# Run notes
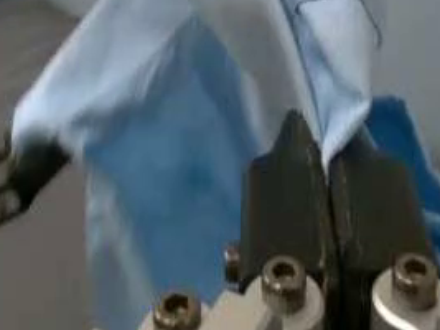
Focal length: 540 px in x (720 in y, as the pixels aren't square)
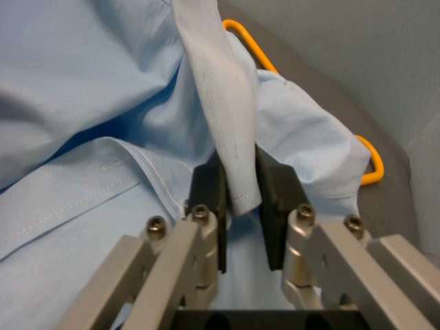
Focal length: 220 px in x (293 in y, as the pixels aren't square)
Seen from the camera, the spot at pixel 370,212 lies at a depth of 11.3 inches.
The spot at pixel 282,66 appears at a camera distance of 16.4 inches.
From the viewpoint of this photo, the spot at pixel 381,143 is 16.0 inches away.
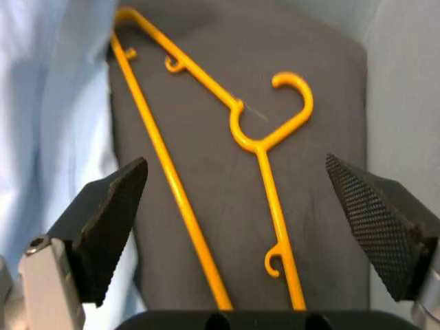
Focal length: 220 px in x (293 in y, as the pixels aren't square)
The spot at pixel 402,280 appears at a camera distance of 3.0 inches.
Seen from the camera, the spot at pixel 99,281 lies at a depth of 3.1 inches.
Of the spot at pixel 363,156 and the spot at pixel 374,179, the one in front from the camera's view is the spot at pixel 374,179.
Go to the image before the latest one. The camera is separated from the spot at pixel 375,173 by 12.5 inches.
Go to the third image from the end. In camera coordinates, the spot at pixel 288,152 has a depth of 5.0 inches.
